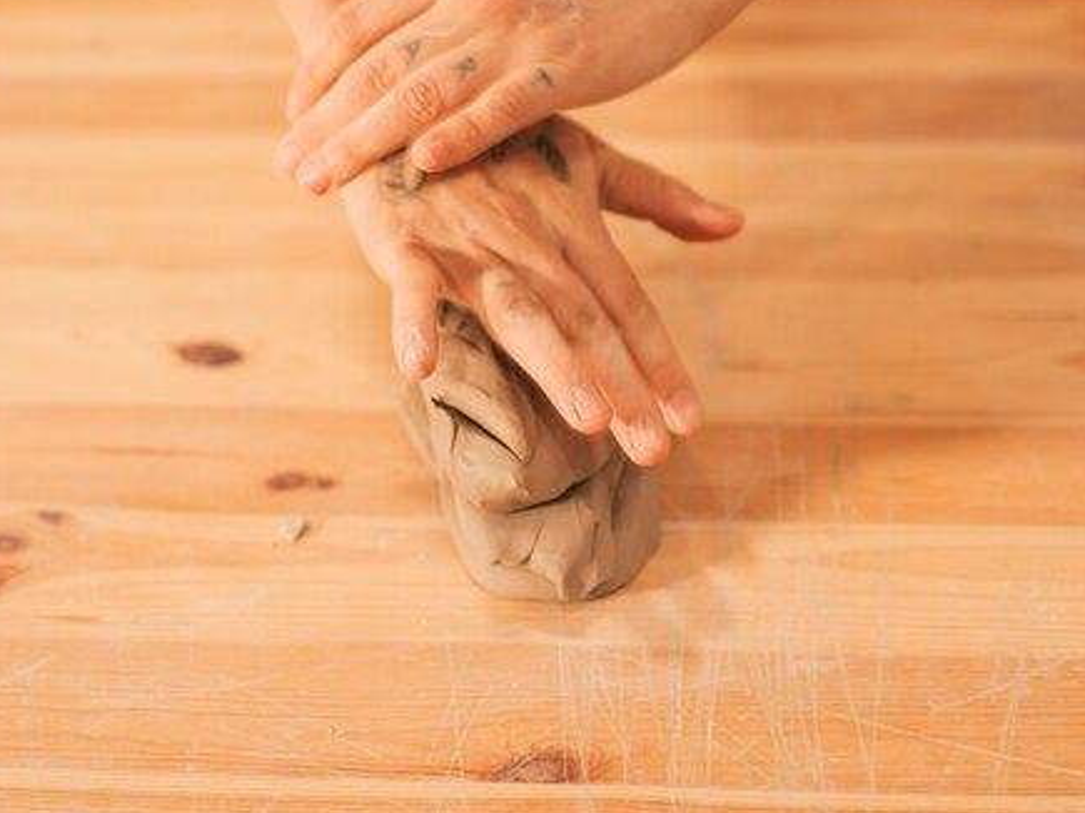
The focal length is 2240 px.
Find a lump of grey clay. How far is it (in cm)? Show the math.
Position in the image: (525, 477)
Opposite edges: (437, 317), (617, 589)
Size in the image = √((617 - 437)² + (589 - 317)²) = 326 px
Real size ≈ 13.5 cm
Distance = focal length · real size / size in the image = 2240 · 13.5 / 326 = 92.8 cm
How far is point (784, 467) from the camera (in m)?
0.995
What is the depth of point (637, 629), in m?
0.925
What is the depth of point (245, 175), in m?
1.172
